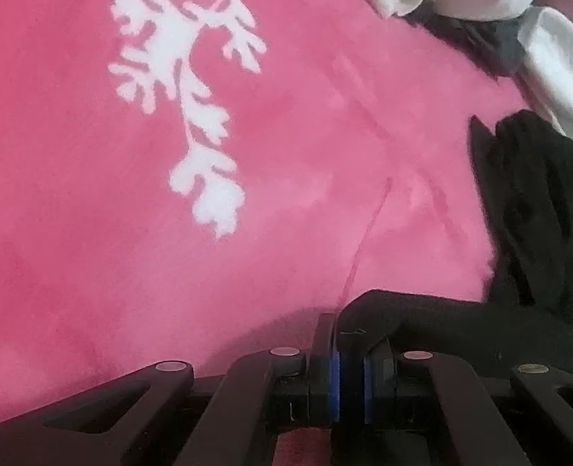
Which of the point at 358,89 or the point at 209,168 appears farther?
the point at 358,89

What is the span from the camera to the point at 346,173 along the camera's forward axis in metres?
0.23

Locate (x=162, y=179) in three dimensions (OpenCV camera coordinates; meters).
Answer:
(-0.039, -0.016, 0.161)

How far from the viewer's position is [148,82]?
171 millimetres

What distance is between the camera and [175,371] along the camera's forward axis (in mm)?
100

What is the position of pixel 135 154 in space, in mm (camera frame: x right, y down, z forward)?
(-47, -24, 157)

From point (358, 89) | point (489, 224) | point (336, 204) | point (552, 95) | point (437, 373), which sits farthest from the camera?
point (552, 95)

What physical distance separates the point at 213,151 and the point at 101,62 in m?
0.05

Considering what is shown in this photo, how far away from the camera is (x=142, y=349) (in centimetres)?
13.5

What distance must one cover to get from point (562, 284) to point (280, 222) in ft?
0.90

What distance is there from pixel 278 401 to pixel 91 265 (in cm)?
6.5

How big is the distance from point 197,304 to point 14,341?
0.188 feet

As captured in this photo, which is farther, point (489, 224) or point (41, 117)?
point (489, 224)

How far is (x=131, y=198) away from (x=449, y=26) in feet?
1.17

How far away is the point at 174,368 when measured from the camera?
101mm

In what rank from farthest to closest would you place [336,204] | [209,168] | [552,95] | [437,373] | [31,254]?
[552,95]
[336,204]
[209,168]
[31,254]
[437,373]

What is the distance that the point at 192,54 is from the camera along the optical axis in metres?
0.19

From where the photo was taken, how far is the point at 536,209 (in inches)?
14.40

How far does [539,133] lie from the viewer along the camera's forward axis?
17.12 inches

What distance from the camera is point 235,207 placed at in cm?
17.9

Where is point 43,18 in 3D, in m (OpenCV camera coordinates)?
(-0.081, -0.068, 0.148)

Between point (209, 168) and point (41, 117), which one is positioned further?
point (209, 168)
